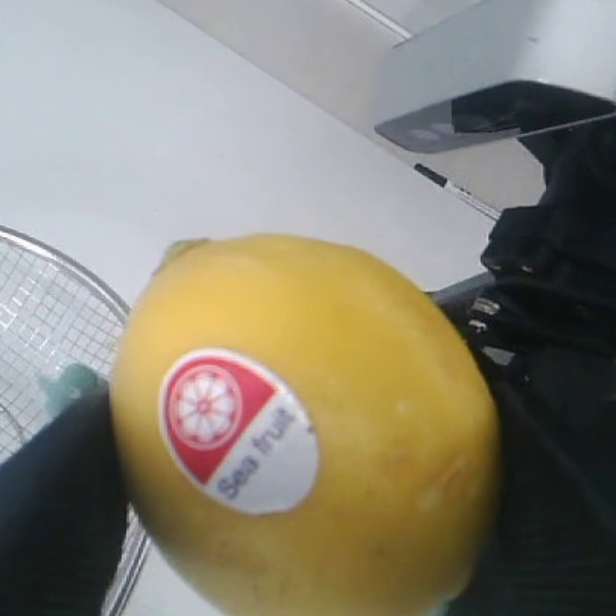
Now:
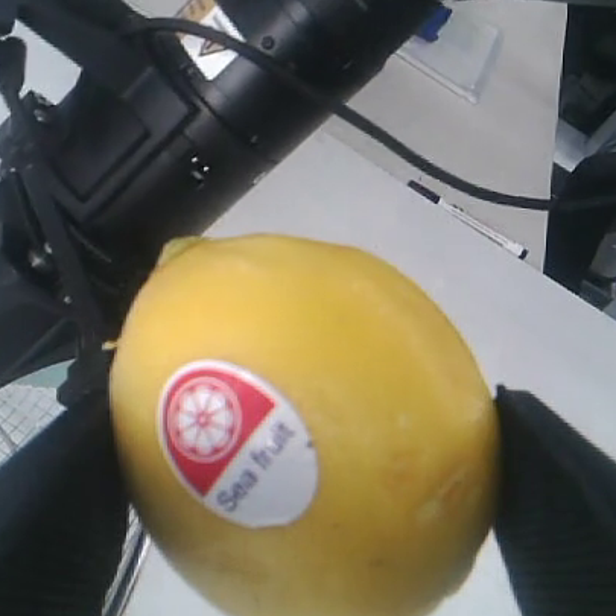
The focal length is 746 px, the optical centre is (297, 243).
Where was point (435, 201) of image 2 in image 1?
[442, 184]
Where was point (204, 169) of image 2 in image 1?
moved
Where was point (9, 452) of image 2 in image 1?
[16, 436]
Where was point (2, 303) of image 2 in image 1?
moved
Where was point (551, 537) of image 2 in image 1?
on the gripper
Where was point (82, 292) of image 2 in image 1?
moved
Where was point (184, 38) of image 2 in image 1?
moved
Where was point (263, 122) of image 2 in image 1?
moved
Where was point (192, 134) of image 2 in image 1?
moved
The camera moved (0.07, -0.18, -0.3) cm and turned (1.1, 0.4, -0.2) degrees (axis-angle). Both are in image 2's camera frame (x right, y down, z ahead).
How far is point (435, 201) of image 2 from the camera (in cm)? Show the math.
In image 1: (442, 184)
Lens distortion: small
Without the rotation = (442, 184) rotated by (-1.1, -0.4, 0.2) degrees = (437, 199)
Parallax in x = 437 − 435 = 2 px, too small to triangulate
Depth ≈ 76.1 cm
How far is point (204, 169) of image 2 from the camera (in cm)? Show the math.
In image 1: it moved, so can't triangulate
Depth ≈ 22.9 cm
